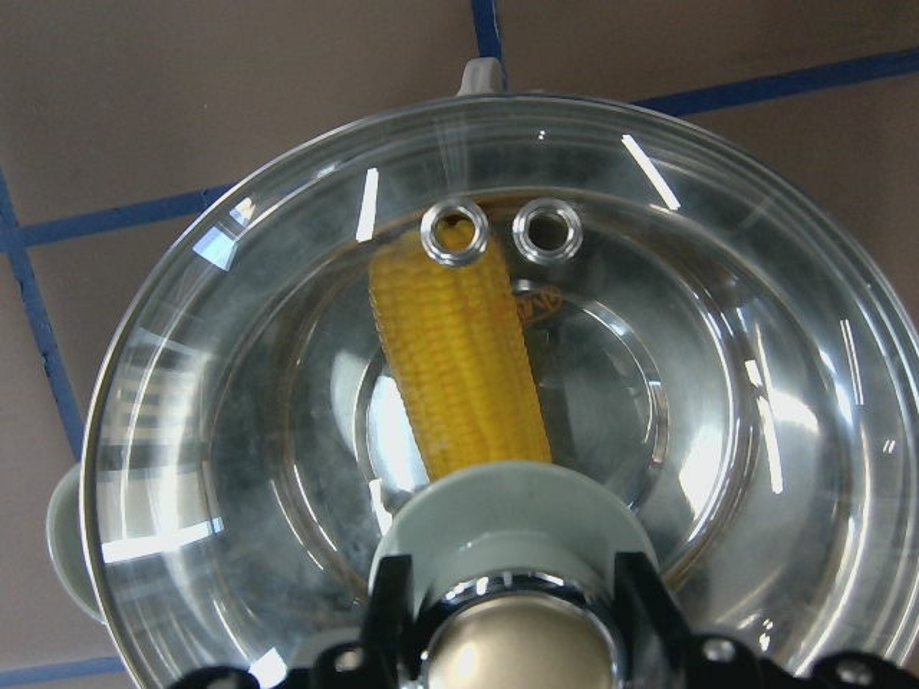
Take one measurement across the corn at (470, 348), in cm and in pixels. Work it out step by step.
Physical span ≈ 4.7 cm
Edge pixels: (391, 367), (521, 337)
Span in pixels = √((521 − 391)² + (367 − 337)²) = 133 px
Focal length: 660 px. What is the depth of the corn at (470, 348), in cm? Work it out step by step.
Distance = focal length × physical span / span in pixels = 660 × 4.7 / 133 = 23.3 cm
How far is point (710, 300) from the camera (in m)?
0.238
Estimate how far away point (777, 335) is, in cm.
20.7
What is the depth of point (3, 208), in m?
0.312
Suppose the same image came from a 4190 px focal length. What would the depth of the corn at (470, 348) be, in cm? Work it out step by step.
Distance = focal length × physical span / span in pixels = 4190 × 4.7 / 133 = 148.1 cm
